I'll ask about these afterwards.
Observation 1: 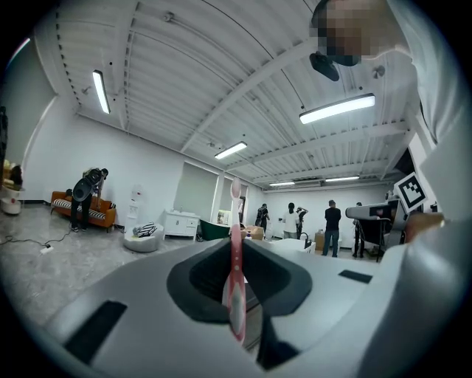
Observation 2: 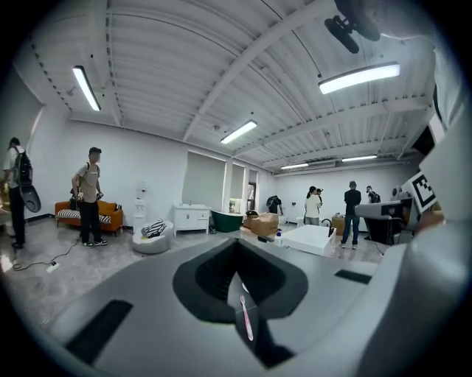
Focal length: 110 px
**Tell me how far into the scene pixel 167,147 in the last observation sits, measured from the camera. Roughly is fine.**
The scene depth at pixel 167,147 in the last observation is 2.8 metres.

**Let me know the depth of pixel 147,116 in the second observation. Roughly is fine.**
In camera coordinates, pixel 147,116 in the second observation has a depth of 2.0 metres.

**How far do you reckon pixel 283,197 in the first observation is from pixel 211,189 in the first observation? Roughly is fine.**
Pixel 283,197 in the first observation and pixel 211,189 in the first observation sit about 3.6 metres from each other.

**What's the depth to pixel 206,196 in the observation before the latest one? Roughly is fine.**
The z-distance from the camera to pixel 206,196 in the observation before the latest one is 4.1 metres.

